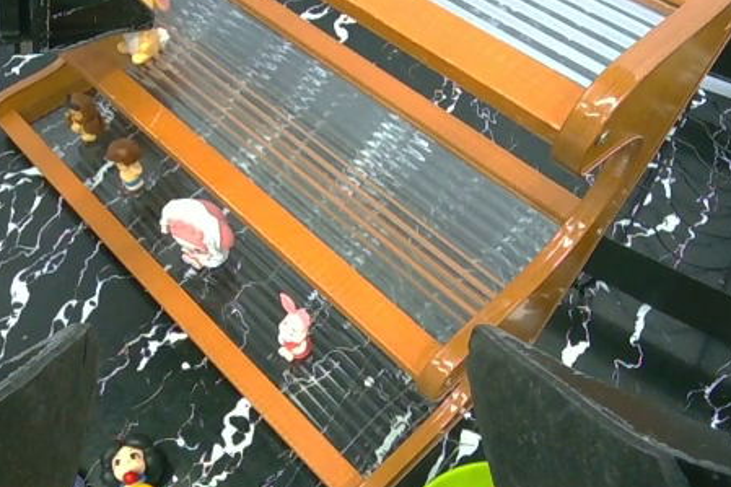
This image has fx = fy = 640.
Prompt: Quick one: is the black-haired doll near x=135, y=466 leftward of the tool tip? Return a boolean.
Response: True

Prompt: Given the gripper's current pointing direction, how far ahead of the fingertips is the black-haired doll near x=135, y=466?
Response: About 3.2 in

Prompt: How far would the fingers have to move in a straight line to touch the pink-white toy near x=293, y=328?
Response: About 11.0 in

Prompt: whats the distance to the yellow bunny toy near x=142, y=46 from the gripper fingers
Response: About 13.1 in

